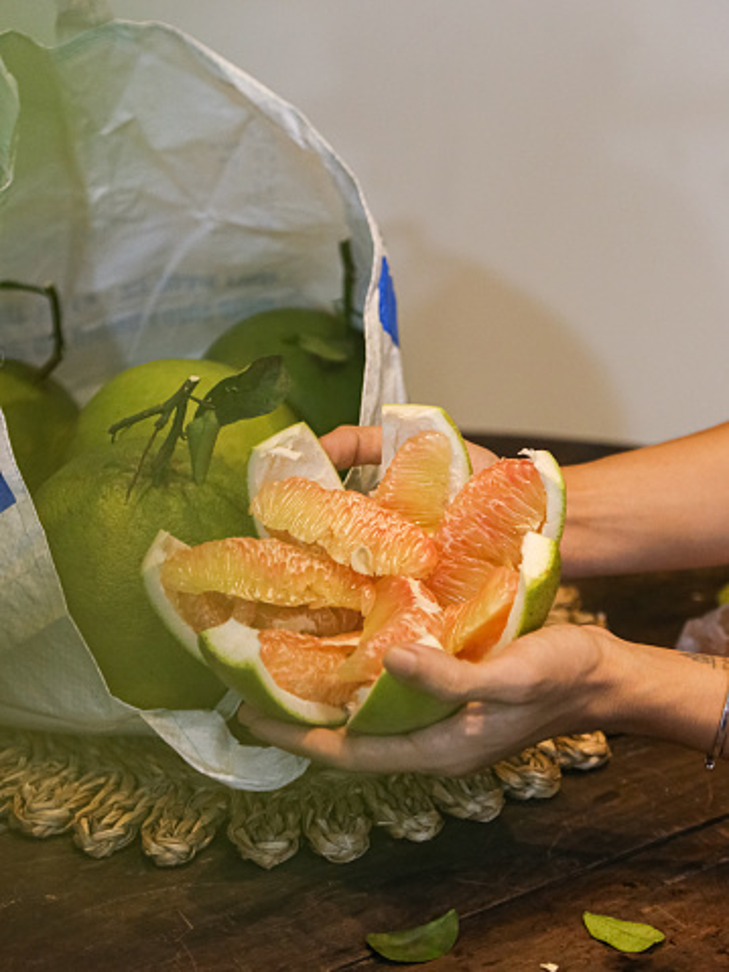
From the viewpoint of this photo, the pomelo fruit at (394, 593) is 30.6 in away.
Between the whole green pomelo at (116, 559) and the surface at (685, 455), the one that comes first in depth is the whole green pomelo at (116, 559).
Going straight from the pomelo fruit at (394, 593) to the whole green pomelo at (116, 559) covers 5.2 in.
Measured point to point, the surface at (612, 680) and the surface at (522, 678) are 4.2 in apart.
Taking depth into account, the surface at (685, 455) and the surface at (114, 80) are 16.3 in apart.
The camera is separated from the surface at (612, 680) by 32.7 in.
